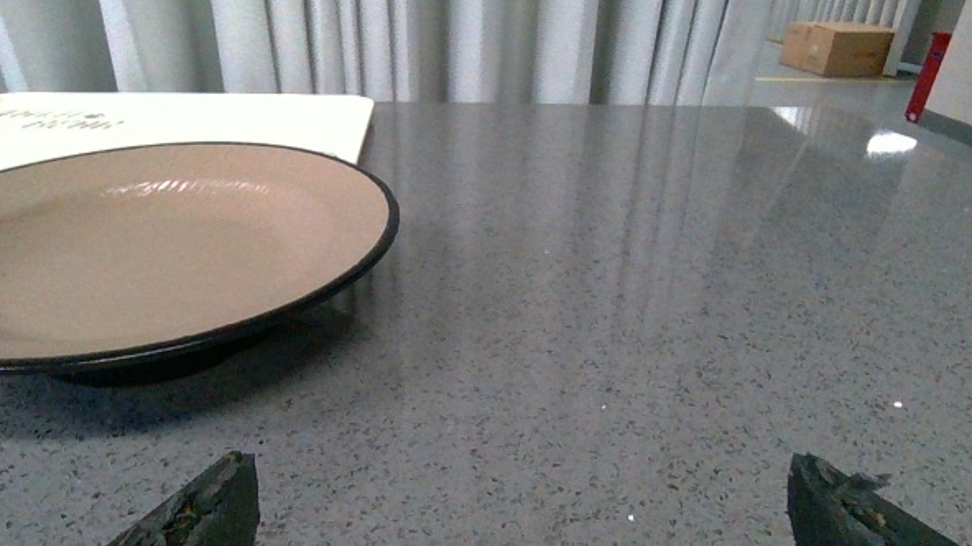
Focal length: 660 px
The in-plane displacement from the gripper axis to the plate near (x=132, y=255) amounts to 160 millimetres left and 56 millimetres down.
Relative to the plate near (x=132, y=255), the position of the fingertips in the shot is lower.
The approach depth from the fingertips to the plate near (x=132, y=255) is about 206 millimetres.
